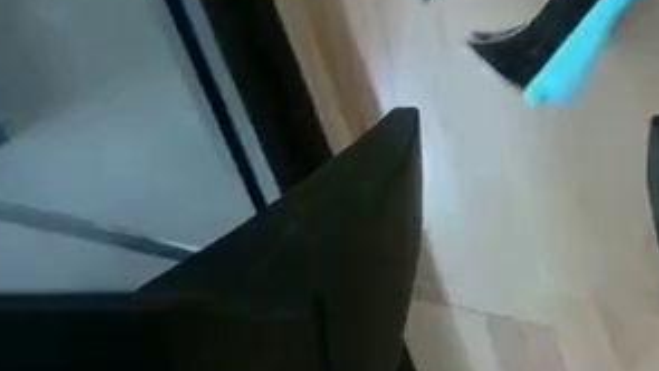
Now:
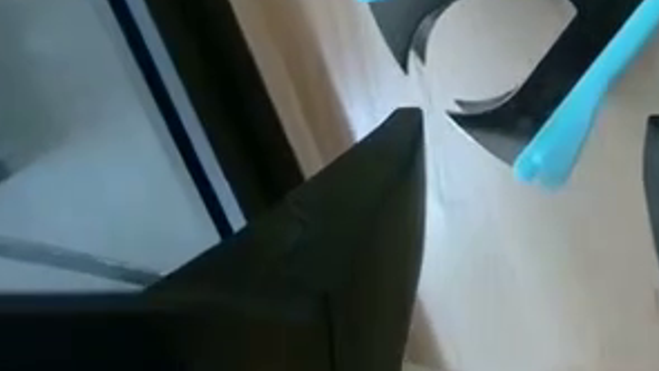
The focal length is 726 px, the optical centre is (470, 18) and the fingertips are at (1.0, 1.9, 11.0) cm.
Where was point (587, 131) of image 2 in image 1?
[592, 61]
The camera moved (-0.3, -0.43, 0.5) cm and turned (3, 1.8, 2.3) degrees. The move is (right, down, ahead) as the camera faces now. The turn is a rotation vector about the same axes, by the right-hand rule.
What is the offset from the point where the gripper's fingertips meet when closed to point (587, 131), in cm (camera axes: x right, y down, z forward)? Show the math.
Same point in image 1: (592, 61)
Lens distortion: small
Corrected for the turn = (592, 61) rotated by (-3, -1.8, -2.3) degrees = (572, 95)
Parallax in y = 95 - 131 = -36 px
Pixels from centre = 95 - 18 = 77 px
Depth = (focal length × move down - pixels from centre × move ahead) / parallax = (726 × (-0.43) - 77 × 0.5) / (-36) = (-312.18 - 38.5) / (-36) = -350.68 / (-36) = 9.7 cm
Right of the camera = (x - centre x) × depth / focal length = (587 - 470) × 9.7 / 726 = 1.6 cm
Down from the camera = (y - centre y) × depth / focal length = (131 - 18) × 9.7 / 726 = 1.5 cm
Offset = (right, down, depth) - fingertips = (1.6, 1.5, 9.7) - (1.0, 1.9, 11.0) = (0.6, -0.4, -1.3) cm
Would the fingertips close on that exact spot? yes
